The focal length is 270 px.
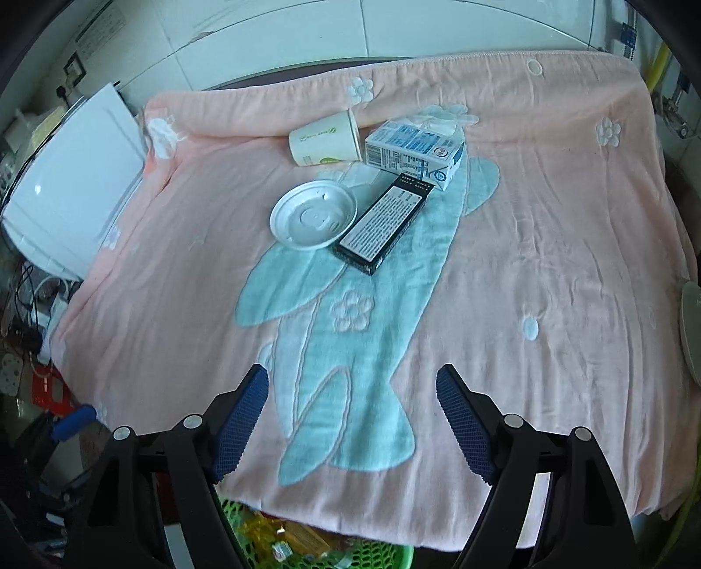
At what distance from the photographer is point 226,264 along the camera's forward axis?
28.3 centimetres

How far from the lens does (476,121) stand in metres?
0.280

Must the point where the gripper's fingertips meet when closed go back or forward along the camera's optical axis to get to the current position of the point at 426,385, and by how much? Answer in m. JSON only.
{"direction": "forward", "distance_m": 0.078}

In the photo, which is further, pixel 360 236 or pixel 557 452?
pixel 360 236

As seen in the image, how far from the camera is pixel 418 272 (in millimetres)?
249

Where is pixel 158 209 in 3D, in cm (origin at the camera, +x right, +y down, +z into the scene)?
(-31.9, -14.6, 34.9)

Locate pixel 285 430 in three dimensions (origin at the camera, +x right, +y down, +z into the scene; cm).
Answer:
(-5.5, 11.3, 20.6)

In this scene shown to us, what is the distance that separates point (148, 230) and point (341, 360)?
1.219ft

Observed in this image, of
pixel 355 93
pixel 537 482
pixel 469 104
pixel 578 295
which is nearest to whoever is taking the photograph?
pixel 537 482

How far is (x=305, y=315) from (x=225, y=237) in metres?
0.152

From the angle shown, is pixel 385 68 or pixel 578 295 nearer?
pixel 578 295

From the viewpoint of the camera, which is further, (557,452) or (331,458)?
(331,458)

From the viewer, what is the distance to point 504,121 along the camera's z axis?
0.259 meters

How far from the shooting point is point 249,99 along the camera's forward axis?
315mm

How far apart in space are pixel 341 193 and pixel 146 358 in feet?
0.993

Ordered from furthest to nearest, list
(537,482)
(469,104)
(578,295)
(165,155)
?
(165,155), (469,104), (578,295), (537,482)

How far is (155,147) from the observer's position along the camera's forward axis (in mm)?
351

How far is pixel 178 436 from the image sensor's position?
0.063 meters

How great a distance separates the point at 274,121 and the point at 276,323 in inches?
12.16

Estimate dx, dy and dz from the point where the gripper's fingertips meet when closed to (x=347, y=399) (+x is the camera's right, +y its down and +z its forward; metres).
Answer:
(-0.003, 0.047, 0.082)

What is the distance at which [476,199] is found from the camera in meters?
0.277

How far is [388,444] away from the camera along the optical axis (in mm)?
189

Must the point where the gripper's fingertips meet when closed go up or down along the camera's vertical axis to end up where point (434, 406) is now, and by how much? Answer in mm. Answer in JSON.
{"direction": "down", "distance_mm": 52}

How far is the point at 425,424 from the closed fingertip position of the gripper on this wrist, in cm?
10.9

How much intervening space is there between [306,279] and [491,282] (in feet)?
0.594

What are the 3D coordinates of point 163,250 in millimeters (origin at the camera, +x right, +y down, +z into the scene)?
(-263, -66, 311)

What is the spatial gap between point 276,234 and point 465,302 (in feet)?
0.666
